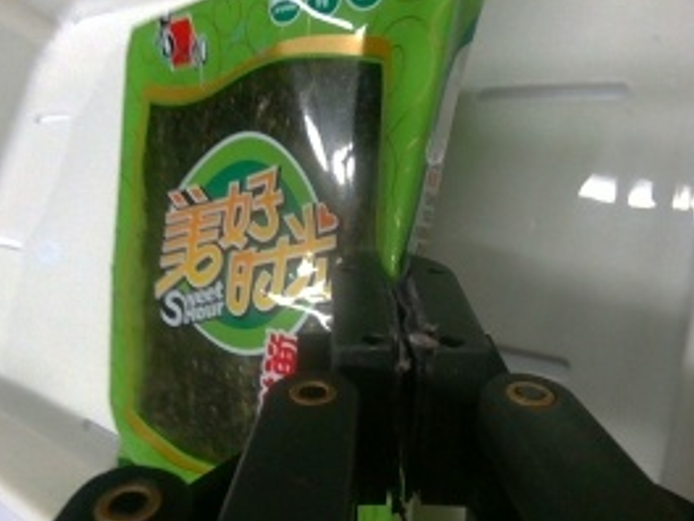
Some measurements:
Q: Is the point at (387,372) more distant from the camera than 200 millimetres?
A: No
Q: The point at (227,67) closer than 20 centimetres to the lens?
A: Yes
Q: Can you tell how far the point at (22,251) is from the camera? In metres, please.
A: 0.252 metres
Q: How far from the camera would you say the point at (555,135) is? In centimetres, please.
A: 14.0 centimetres
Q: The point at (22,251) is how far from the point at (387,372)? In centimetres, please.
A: 23.3 centimetres
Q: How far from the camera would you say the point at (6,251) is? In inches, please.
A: 10.2 inches
